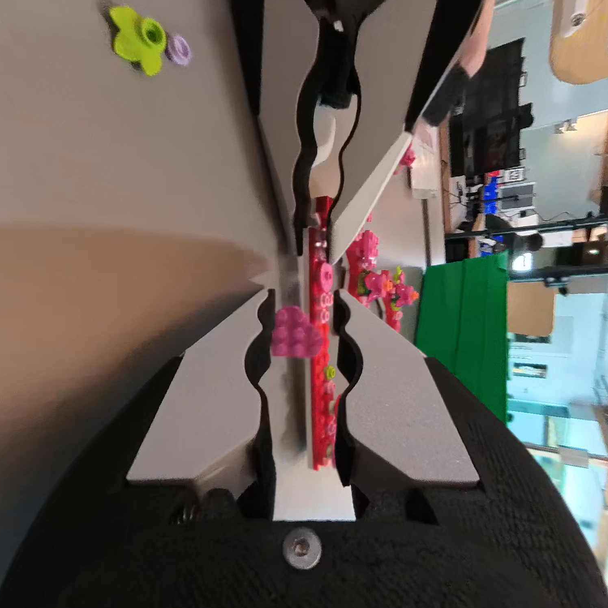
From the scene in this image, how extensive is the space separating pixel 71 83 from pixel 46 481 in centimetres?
10.1

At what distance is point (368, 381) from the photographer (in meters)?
0.09

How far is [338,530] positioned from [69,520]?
0.05 meters

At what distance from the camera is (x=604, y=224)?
1343mm

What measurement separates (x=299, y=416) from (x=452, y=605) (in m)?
0.14

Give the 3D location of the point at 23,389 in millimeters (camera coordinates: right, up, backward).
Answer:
(-66, -21, -76)

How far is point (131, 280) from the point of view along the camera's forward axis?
0.328 feet

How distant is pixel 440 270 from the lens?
461mm

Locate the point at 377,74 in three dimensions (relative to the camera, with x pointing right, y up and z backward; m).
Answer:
(0.027, 0.083, -0.124)

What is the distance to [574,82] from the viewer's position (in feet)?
1.46

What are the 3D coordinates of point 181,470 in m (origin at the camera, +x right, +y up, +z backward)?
(-0.024, -0.034, -0.063)

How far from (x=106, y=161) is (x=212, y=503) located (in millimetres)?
93

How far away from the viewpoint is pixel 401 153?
0.439ft

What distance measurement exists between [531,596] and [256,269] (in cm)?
13.3

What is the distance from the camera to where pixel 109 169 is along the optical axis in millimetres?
96

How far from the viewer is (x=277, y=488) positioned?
0.16m

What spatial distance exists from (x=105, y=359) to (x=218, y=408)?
40 millimetres

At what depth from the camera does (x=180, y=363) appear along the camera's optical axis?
3.65 inches
